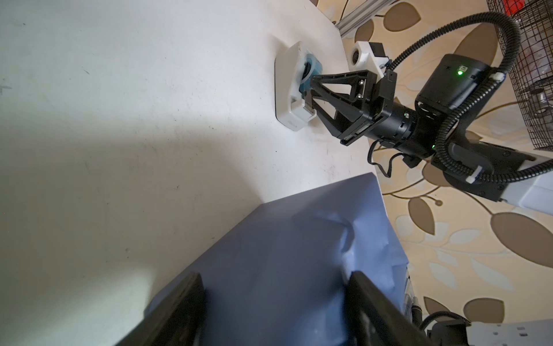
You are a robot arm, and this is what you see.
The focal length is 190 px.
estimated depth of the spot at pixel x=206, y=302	0.094 m
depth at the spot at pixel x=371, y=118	0.255 m
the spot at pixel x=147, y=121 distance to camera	0.157 m
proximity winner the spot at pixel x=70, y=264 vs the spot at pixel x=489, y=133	The spot at pixel x=70, y=264
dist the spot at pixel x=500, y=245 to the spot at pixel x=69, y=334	0.787 m
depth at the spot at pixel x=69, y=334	0.108 m
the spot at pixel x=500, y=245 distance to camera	0.486 m
